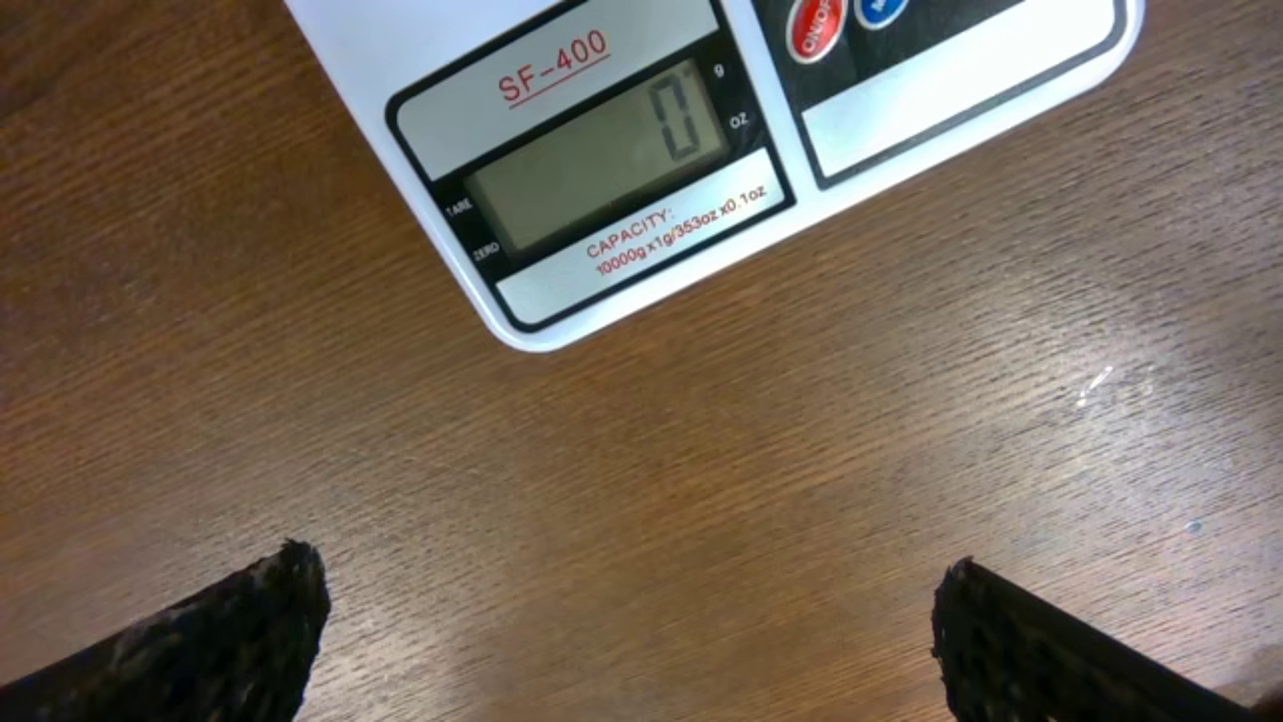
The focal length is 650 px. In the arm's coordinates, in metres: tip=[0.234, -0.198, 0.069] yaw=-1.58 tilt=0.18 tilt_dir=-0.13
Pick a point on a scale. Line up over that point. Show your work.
Scale: at (616, 139)
Where the gripper would land: (632, 405)
Error right in the picture ≈ -0.005 m
Error up in the picture ≈ 0.066 m
Picture right, in the arm's axes = (cos(yaw), sin(yaw)) = (cos(-1.58), sin(-1.58)) = (-0.009, -1.000)
Picture up, in the arm's axes = (-sin(yaw), cos(yaw)) = (1.000, -0.009)
Move = error right · picture right + error up · picture up = -0.005 · (-0.009, -1.000) + 0.066 · (1.000, -0.009) = (0.066, 0.004) m
Goal = tip + move = (0.234, -0.198) + (0.066, 0.004) = (0.300, -0.194) m
Distance to move = √(0.066² + 0.004²) = 0.066 m
Lined up to begin with (within 0.02 m)? 0.066 ≥ 0.02, so no
